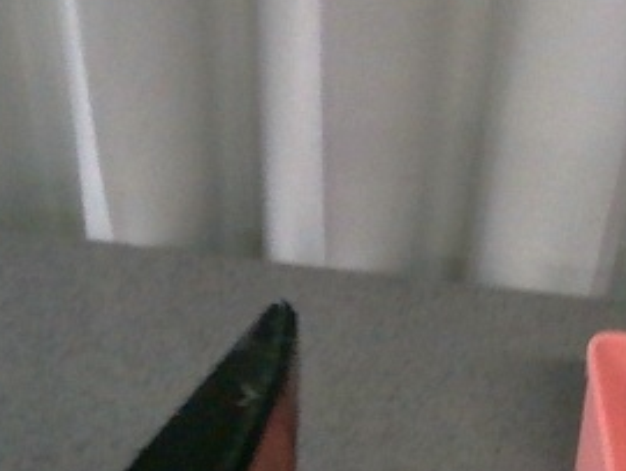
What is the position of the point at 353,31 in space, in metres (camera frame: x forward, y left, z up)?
(0.572, -0.026, 0.129)

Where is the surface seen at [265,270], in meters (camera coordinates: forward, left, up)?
(0.704, 0.035, -0.025)

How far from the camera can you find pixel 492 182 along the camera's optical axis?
659 millimetres

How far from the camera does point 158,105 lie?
0.654 meters

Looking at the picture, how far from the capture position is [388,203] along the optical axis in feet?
2.215

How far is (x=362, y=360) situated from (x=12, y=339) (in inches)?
9.23

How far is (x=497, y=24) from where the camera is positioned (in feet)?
1.916

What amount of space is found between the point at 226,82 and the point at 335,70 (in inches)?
4.28

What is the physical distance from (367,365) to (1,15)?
0.354 meters

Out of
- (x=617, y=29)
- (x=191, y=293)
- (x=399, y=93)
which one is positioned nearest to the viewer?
(x=617, y=29)

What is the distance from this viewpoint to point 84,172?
688 mm

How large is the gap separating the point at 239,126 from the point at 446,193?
0.161 m

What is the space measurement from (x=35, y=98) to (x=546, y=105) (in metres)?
0.375

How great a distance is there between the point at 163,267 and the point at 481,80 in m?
0.273

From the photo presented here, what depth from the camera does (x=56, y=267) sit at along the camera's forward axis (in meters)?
0.704

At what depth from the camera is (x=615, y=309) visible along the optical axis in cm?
66.8

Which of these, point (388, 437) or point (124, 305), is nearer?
point (388, 437)

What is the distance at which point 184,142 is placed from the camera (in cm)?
68.2

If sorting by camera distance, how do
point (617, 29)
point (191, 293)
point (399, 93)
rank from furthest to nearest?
point (191, 293)
point (399, 93)
point (617, 29)

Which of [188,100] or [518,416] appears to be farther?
[188,100]

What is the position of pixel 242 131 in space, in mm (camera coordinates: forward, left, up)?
(688, 52, 78)

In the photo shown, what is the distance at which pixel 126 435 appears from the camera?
577mm
